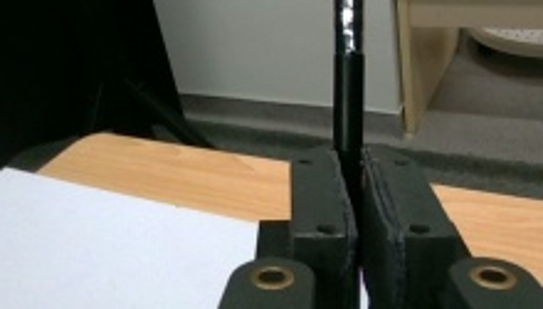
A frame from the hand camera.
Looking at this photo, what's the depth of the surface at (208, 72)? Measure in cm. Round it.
172 cm.

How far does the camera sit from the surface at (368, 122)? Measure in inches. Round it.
Roughly 62 in from the viewpoint.

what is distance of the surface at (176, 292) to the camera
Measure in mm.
The surface at (176, 292) sits about 334 mm away.

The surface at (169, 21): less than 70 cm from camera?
no

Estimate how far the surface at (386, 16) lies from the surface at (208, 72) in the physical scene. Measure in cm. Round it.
approx 62 cm

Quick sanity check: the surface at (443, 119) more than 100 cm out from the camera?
yes

